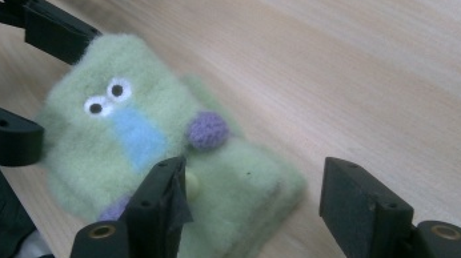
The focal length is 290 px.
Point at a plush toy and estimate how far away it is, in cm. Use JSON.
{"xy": [127, 117], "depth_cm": 11.4}
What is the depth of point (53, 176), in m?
0.120
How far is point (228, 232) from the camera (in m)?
0.114
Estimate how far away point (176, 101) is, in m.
0.116
